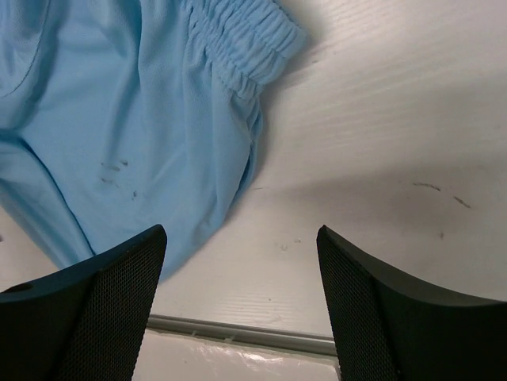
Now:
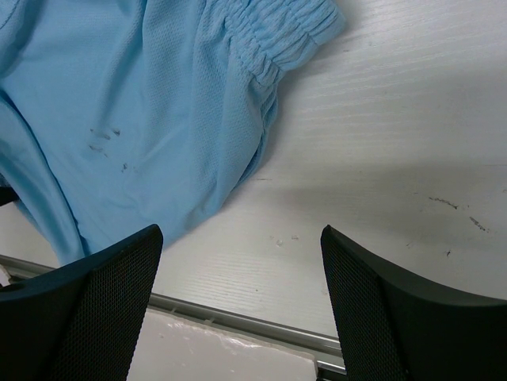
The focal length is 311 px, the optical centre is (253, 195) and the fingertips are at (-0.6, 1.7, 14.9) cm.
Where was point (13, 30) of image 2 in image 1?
[30, 85]
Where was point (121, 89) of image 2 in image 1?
[125, 123]
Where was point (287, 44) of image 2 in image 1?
[258, 60]
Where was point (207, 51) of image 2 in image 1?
[193, 78]
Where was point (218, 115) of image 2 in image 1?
[209, 133]
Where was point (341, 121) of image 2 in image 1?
[324, 124]
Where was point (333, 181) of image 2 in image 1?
[324, 181]
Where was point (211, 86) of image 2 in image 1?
[201, 107]
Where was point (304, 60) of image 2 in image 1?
[276, 73]
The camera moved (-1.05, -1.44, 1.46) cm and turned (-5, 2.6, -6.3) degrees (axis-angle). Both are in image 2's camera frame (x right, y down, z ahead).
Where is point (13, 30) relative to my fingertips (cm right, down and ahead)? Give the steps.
In image 1: (30, 85)
Lens distortion: small
Without the rotation = (30, 85) rotated by (5, -2.6, 6.3) degrees = (14, 22)
Parallax in y = 22 - 30 = -8 px, too small to triangulate
Depth by eye ~ 24.4 cm
Right of the camera ~ -19.0 cm
Down from the camera ~ -13.0 cm
From the fingertips = (right, down, depth) - fingertips = (-19.0, -13.0, 24.4) - (-0.6, 1.7, 14.9) = (-18.4, -14.7, 9.5) cm
Is that point where the fingertips would close? no
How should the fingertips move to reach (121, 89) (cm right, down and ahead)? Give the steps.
In image 1: (125, 123)
Lens distortion: small
Without the rotation = (125, 123) rotated by (5, -2.6, 6.3) degrees = (115, 77)
Parallax in y = 77 - 89 = -12 px
Pixels from centre = 77 - 195 = -118 px
Depth = (focal length * move down - pixels from centre * move ahead) / parallax = (311 * (-1.44) - (-118) * 1.46) / (-12) = (-447.84 - (-172.28)) / (-12) = -275.56 / (-12) = 23.0 cm
Right of the camera ~ -9.9 cm
Down from the camera ~ -7.9 cm
From the fingertips = (right, down, depth) - fingertips = (-9.9, -7.9, 23.0) - (-0.6, 1.7, 14.9) = (-9.3, -9.6, 8.1) cm
Is that point where the fingertips would close? no
